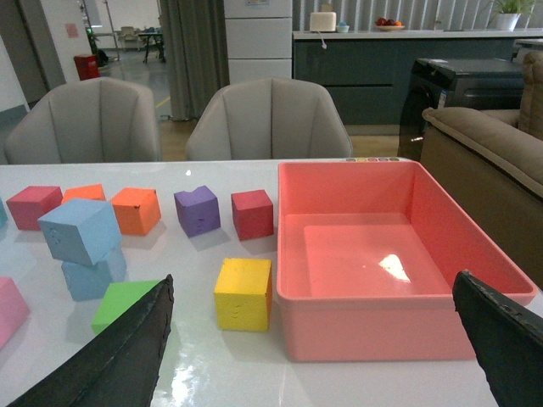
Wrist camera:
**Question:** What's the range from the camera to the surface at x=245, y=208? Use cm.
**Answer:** 54.2 cm.

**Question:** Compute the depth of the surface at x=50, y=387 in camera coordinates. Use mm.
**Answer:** 62 mm.

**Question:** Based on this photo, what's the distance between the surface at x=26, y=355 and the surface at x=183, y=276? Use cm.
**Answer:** 20.1 cm.

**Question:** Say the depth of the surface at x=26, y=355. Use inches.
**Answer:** 15.1 in.

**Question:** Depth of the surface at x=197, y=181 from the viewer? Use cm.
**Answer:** 78.5 cm.

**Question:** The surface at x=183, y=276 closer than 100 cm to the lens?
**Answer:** Yep.

